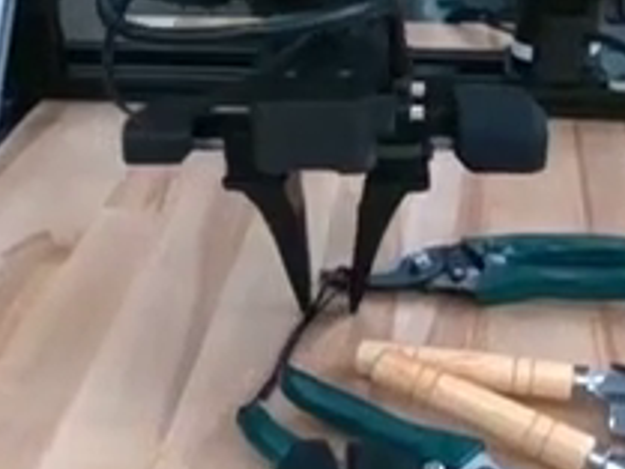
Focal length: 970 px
Pixel [49, 123] vs pixel [177, 258]: is the first one nearer the camera?
no
Could you tell me how far apart pixel [49, 123] and pixel [198, 276] really are (cm)? Roughly is fine.
23 cm
How far are pixel [76, 276] and pixel [177, 258] from each other (cm)? Roughly is fine.
5 cm
Does pixel [530, 273] fall at a range of less than 100 cm from the camera?
yes
